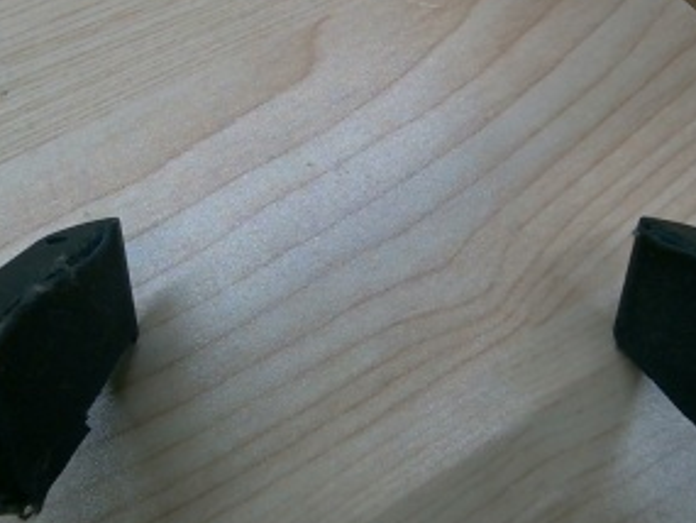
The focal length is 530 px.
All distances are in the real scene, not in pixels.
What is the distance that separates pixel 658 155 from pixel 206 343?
9.9cm

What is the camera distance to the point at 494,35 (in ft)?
0.40

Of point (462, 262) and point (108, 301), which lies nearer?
point (108, 301)

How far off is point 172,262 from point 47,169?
3.4cm

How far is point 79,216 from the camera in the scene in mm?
102

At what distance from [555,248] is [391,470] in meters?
0.05

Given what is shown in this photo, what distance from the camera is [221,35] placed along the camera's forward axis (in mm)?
120

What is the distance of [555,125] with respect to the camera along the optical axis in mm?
113

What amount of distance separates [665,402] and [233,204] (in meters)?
0.09

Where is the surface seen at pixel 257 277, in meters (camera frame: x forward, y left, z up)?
(0.098, 0.017, -0.003)

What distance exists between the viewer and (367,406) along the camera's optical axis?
90 mm

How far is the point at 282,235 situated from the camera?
0.10 metres

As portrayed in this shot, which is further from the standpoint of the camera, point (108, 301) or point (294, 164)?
point (294, 164)

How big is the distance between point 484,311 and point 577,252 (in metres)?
0.02

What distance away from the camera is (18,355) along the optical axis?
0.196 ft

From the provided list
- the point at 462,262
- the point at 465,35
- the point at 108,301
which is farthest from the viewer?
the point at 465,35

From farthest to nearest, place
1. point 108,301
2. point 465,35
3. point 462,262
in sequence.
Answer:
point 465,35 → point 462,262 → point 108,301

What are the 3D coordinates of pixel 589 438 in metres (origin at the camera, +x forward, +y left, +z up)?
(0.089, -0.040, -0.029)

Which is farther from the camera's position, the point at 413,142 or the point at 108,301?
the point at 413,142

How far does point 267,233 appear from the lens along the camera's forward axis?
10.1 cm

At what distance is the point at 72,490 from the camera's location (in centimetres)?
8.3

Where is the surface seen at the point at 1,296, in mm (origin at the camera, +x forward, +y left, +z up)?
(62, 42, -4)

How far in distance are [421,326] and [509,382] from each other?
0.02 meters
